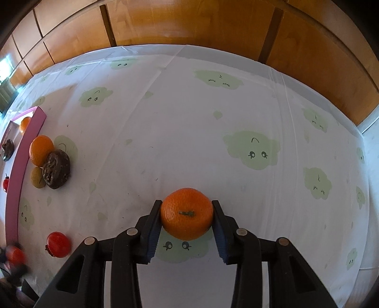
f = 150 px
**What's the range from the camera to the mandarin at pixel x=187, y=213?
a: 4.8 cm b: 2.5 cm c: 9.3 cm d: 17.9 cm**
c

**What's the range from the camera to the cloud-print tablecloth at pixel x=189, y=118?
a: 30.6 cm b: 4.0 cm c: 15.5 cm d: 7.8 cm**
c

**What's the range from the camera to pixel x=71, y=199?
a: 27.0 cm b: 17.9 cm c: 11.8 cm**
c

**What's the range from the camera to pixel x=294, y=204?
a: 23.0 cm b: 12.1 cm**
b

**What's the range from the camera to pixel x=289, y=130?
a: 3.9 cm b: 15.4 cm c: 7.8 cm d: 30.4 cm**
b

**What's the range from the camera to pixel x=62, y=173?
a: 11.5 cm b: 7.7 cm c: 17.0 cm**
a

